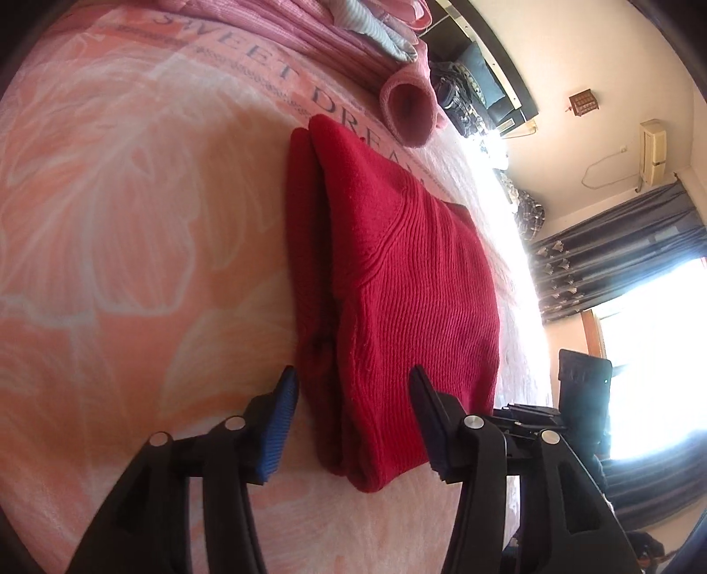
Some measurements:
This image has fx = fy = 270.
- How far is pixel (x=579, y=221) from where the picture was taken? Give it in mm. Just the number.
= 2106
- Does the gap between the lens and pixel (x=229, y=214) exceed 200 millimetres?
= No.
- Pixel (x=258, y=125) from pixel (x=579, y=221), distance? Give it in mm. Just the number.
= 3301
